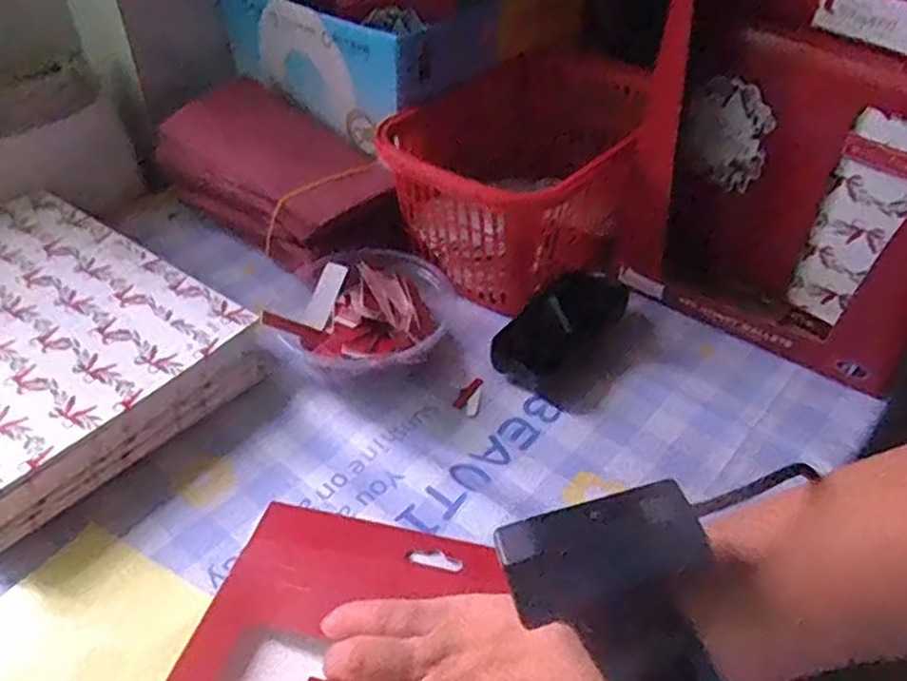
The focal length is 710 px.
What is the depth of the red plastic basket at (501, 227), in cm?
54.3
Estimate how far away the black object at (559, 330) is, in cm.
47.9
